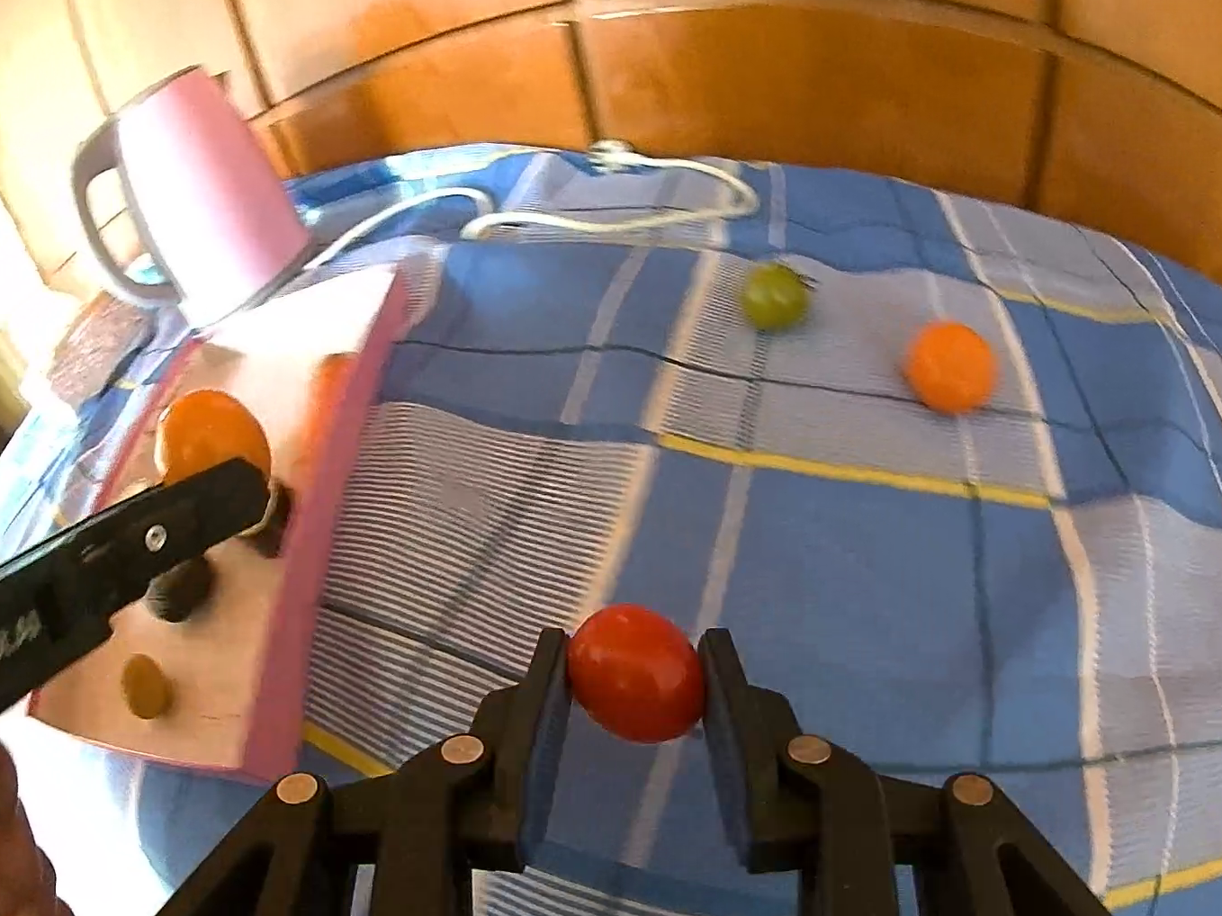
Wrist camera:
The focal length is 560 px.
1. Imagine walking toward the camera from a point far beyond both objects along its line of sight. Which would you reach first, the pink kettle or the red tomato seen at 637,678?
the pink kettle
2. Reading the image from its right edge, does the pink kettle come later than the smaller orange seen at 947,364?
yes
3. Turn the image a quarter turn counterclockwise. Which of the smaller orange seen at 947,364 or the red tomato seen at 637,678 would then be further left?
the smaller orange
4. Seen from the camera, in which direction would pushing the green fruit seen at 777,296 sideways first bring it nearer to the pink kettle: right or left?
left
5. If an outpainting tool extended the scene outward past the smaller orange seen at 947,364, away from the red tomato seen at 637,678, which border would grow, right or left?
right
6. To make 'the pink kettle is ___ the camera than the smaller orange seen at 947,364' true, which would you put in the blank, farther from or closer to?
farther from
